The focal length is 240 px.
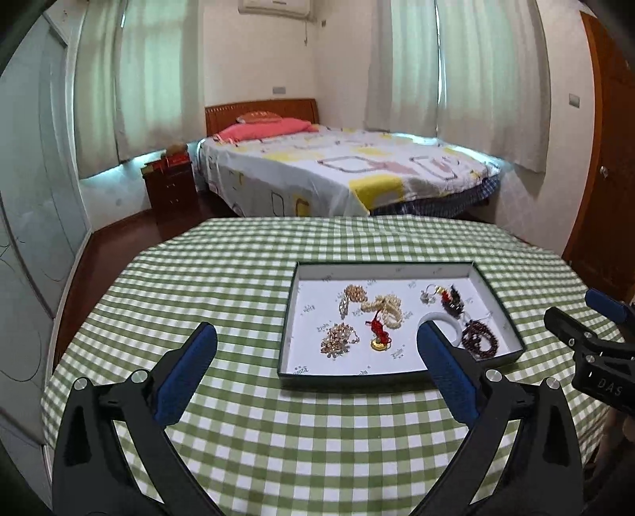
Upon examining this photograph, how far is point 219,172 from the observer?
1.53m

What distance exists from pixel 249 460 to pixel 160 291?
34.3 cm

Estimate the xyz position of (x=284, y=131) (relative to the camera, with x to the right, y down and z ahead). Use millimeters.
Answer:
(-300, -1117, 1977)

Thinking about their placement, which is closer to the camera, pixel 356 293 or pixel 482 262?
pixel 356 293

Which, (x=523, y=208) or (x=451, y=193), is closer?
(x=451, y=193)

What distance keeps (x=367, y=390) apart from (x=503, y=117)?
178.3 cm

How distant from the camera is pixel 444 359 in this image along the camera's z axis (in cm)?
8.2

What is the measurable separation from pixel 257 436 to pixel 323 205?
2.124ft

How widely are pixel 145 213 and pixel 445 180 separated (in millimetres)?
2494

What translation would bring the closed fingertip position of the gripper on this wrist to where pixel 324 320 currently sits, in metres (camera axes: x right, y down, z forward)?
(0.009, 0.056, 0.209)

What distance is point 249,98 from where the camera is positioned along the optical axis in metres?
2.14

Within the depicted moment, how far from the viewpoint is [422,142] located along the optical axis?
1.71 meters

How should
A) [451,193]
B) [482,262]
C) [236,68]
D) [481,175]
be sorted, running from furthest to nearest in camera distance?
[236,68] > [481,175] > [451,193] > [482,262]

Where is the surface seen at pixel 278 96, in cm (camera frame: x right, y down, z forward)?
(-44.3, -180.4, 232.4)

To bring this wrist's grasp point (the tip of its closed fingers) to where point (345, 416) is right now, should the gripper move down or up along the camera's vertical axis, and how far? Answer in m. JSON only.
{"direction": "down", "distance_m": 0.137}

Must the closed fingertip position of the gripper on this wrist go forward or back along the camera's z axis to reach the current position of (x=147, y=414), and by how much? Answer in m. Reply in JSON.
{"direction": "back", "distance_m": 0.084}

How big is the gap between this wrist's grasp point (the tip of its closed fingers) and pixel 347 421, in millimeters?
166

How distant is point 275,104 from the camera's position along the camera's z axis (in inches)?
90.64

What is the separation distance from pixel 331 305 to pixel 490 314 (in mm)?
264

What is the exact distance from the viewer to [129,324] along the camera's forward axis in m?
0.32

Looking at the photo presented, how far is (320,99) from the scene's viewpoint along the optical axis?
250.4cm

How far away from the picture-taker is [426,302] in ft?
1.17

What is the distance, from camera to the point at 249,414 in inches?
8.67

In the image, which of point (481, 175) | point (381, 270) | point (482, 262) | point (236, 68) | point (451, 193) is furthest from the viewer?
point (236, 68)

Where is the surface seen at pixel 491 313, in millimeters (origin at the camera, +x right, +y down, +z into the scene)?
(282, 93, 316)

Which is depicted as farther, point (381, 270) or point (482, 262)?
point (482, 262)

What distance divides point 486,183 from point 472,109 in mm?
563
